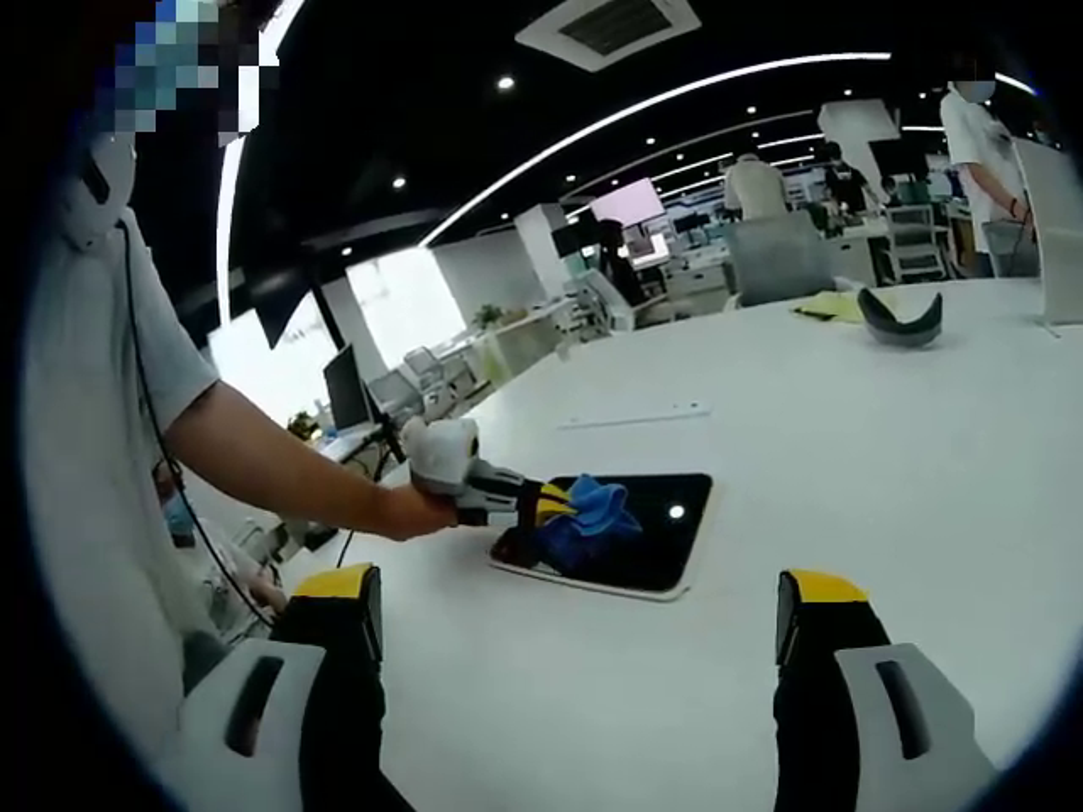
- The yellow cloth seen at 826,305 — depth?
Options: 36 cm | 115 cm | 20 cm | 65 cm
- 65 cm
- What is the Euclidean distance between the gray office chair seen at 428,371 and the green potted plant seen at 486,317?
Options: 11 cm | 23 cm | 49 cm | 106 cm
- 106 cm
